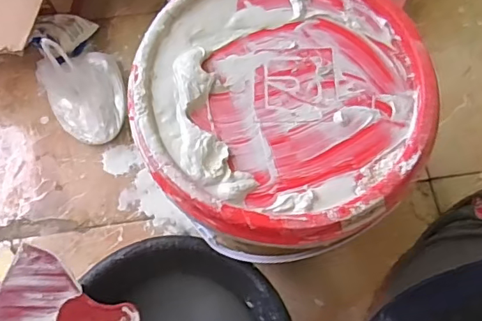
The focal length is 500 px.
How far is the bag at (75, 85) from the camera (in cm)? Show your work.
Endpoints: (89, 52), (89, 145)
Actual size: about 15.5 cm
Apparent size = 145 - 52 = 93 px
Depth = focal length * actual size / apparent size = 500 * 15.5 / 93 = 83.3 cm
